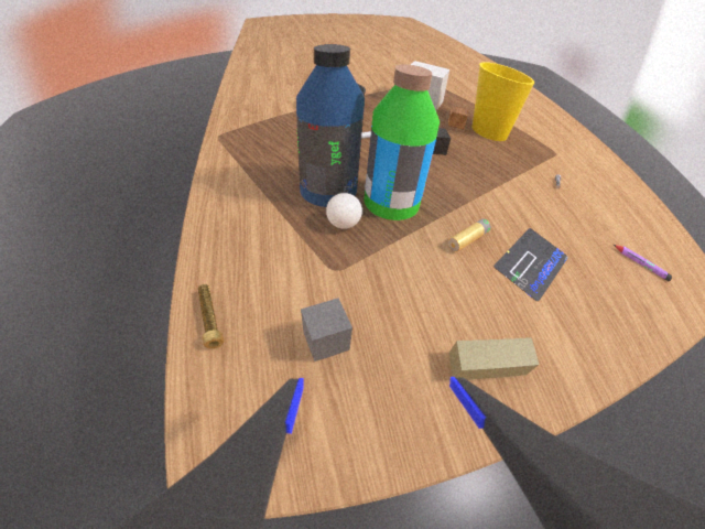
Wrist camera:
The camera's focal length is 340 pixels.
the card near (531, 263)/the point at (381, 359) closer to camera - the point at (381, 359)
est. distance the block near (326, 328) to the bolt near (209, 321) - 8.9 cm
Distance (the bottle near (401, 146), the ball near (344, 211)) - 7.4 cm
